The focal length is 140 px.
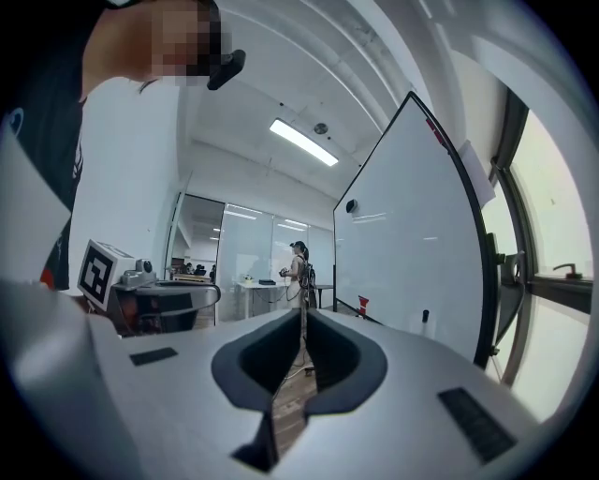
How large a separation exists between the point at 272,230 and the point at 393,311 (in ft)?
9.824

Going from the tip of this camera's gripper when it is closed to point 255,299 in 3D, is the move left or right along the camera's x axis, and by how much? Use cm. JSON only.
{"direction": "left", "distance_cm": 89.4}

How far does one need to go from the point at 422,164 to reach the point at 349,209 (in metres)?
0.613

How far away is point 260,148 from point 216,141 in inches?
35.92

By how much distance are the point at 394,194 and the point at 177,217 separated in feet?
7.352

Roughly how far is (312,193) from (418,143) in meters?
3.680

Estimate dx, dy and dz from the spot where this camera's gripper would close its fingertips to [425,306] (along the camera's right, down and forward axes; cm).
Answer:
(40.9, 16.2, 23.6)

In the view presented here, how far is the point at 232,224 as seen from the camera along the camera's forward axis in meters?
2.711

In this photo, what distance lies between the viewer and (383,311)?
56.8 centimetres

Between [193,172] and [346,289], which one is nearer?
[346,289]

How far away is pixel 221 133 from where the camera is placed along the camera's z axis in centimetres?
206.0

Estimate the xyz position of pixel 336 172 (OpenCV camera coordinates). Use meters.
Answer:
(0.866, -1.628, 3.209)

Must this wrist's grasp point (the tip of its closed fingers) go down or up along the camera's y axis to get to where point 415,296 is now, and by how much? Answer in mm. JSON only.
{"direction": "down", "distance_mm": 147}

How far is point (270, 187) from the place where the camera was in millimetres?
3188

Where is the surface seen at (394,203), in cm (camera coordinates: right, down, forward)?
(40.0, -15.3, 53.1)

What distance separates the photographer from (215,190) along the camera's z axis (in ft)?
8.322

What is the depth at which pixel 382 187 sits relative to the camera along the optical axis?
2.005 ft

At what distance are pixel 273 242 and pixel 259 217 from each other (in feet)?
2.117

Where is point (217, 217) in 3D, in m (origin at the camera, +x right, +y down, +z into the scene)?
(-1.725, -0.447, 2.658)

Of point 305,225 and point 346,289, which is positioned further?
point 305,225

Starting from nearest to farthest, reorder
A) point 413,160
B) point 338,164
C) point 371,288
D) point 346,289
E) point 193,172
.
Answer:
1. point 413,160
2. point 371,288
3. point 346,289
4. point 193,172
5. point 338,164

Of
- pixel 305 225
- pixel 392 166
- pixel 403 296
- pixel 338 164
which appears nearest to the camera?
pixel 403 296

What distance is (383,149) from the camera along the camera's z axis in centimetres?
56.5

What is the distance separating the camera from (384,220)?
0.611m

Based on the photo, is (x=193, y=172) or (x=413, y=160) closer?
(x=413, y=160)

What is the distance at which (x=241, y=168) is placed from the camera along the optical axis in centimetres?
279.8

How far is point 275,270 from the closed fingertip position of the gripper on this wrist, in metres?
3.210
